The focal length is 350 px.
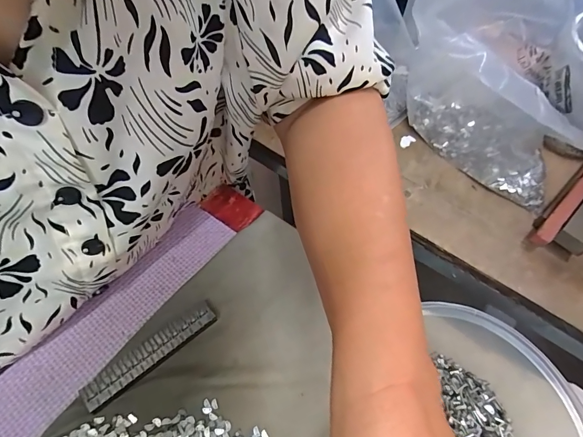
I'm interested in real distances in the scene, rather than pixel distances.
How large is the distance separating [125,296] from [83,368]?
0.189 ft

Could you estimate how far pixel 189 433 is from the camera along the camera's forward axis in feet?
0.79

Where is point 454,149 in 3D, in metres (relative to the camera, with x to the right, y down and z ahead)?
(0.170, -0.072, 0.360)

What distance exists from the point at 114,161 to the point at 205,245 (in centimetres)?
14.0

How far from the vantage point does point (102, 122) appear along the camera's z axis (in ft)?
0.58

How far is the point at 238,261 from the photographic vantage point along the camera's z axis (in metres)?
0.32

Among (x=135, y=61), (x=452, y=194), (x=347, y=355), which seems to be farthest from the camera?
(x=452, y=194)

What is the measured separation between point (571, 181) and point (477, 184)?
0.09 meters

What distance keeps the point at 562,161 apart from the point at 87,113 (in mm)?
444

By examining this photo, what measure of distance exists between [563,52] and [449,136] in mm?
117

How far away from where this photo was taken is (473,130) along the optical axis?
0.36 metres

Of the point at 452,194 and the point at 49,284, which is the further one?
the point at 452,194

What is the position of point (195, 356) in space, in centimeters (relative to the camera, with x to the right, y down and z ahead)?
(-7.2, 10.4, 26.9)

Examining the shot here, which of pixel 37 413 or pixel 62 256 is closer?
pixel 62 256

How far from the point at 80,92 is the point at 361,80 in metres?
0.15

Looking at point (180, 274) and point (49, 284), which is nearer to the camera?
point (49, 284)

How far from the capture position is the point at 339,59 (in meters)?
0.20

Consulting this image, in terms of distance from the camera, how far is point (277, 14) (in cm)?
18.6

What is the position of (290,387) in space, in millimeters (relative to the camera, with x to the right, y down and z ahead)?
(-1, 125, 260)

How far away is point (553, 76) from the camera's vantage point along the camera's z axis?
0.33 meters

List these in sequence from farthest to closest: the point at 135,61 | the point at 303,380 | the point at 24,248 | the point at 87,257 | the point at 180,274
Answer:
the point at 180,274, the point at 303,380, the point at 87,257, the point at 24,248, the point at 135,61

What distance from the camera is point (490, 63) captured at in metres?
0.24

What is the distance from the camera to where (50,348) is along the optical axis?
269 mm
